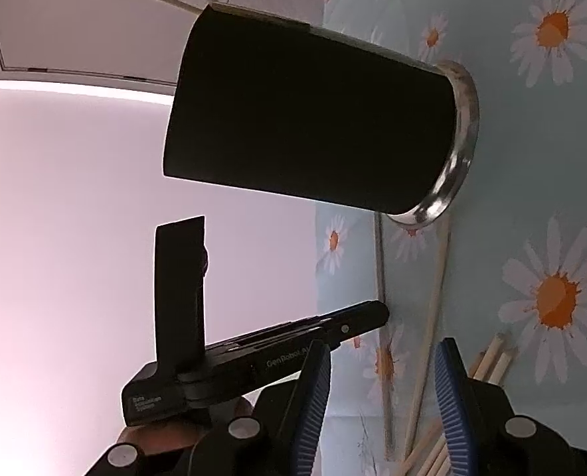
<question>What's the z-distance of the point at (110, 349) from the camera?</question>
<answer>1327 millimeters</answer>
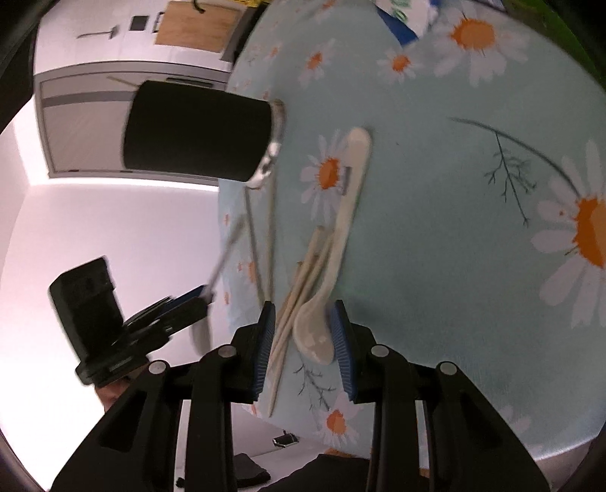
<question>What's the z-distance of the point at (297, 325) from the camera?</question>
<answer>154 millimeters</answer>
